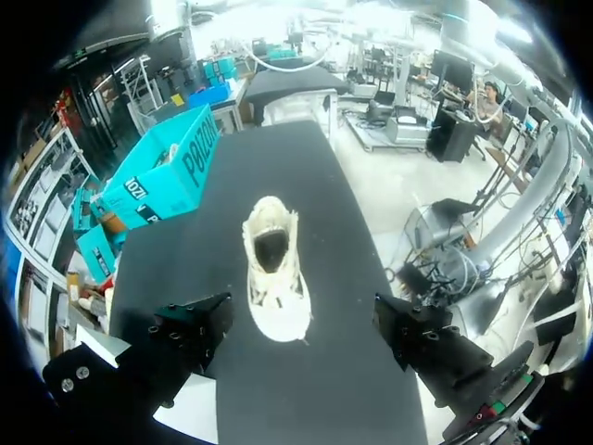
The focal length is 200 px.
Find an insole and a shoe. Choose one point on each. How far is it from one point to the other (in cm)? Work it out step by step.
Insole: at (272, 243), depth ≈ 30.8 cm
Shoe: at (276, 286), depth ≈ 25.7 cm
Offset across the image ≈ 5.7 cm
Depth offset = 30.8 − 25.7 = 5.1 cm
Total distance = √(offset across the image² + depth offset²) = √(5.7² + 5.1²) = 7.6 cm
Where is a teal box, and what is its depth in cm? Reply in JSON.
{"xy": [155, 185], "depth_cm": 35.5}
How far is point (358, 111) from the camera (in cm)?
219.1
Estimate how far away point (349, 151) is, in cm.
174.5
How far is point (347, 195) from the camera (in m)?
0.447
